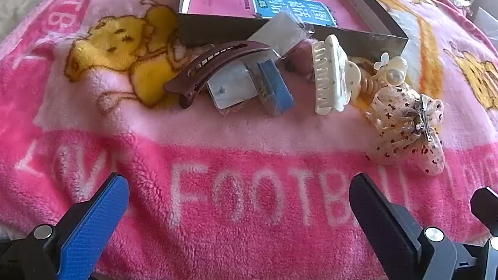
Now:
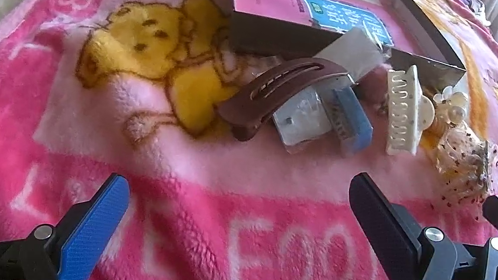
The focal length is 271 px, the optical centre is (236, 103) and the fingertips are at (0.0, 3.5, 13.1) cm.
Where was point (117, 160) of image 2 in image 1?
[93, 128]
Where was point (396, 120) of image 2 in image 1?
[321, 84]
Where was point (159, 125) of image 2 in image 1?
[122, 99]
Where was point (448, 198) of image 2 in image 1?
[384, 149]
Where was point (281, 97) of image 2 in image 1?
[208, 70]
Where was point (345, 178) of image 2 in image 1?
[274, 133]
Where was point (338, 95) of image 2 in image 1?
[261, 66]
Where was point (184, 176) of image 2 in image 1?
[138, 132]
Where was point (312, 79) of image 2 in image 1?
[234, 54]
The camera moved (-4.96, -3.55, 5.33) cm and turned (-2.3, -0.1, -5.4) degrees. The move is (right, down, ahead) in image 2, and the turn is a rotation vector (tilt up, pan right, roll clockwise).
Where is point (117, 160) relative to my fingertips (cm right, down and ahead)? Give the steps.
Same point in image 1: (93, 128)
Lens distortion: too large to triangulate
Depth ≈ 16.0 cm
Right of the camera ≈ -7.7 cm
Down from the camera ≈ 3.7 cm
Offset = (right, down, depth) − fingertips = (-7.7, 3.7, 16.0) − (0.0, 3.5, 13.1) = (-7.7, 0.2, 2.9) cm
Would the fingertips close on that exact spot? no
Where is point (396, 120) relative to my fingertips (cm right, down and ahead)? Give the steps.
Same point in image 1: (321, 84)
Lens distortion: too large to triangulate
Depth ≈ 19.6 cm
Right of the camera ≈ 13.2 cm
Down from the camera ≈ 1.5 cm
Offset = (right, down, depth) − fingertips = (13.2, 1.5, 19.6) − (0.0, 3.5, 13.1) = (13.2, -2.0, 6.5) cm
Would the fingertips close on that exact spot? no
